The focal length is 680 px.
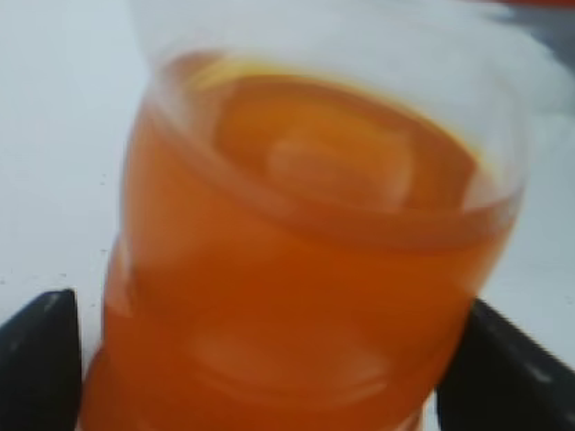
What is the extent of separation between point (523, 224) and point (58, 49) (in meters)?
0.205

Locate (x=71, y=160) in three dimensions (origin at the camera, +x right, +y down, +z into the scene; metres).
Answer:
(-0.074, -0.019, 0.230)

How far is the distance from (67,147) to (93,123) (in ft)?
0.059

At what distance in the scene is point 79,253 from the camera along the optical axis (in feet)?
0.650

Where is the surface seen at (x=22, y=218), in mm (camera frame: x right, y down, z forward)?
(-81, 1, 204)

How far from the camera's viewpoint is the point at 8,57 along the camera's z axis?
0.905 ft

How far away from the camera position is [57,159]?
0.228 metres

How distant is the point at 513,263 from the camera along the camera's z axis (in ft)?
0.791

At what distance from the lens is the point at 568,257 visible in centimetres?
25.1

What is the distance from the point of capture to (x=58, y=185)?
0.219m

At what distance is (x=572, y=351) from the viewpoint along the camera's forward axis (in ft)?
0.694

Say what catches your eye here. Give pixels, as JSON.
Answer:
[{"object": "bottle", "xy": [311, 199]}]

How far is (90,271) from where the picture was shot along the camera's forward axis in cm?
19.3
